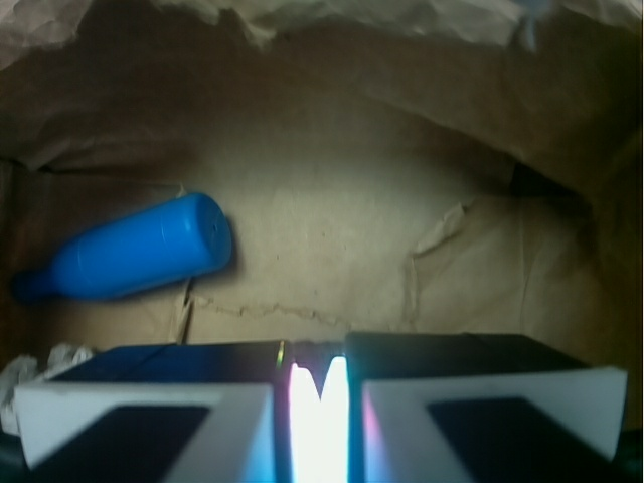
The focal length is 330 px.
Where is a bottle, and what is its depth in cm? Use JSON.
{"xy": [175, 240], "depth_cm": 12.6}
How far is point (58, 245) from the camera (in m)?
0.165
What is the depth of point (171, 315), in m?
0.157
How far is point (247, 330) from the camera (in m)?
0.156
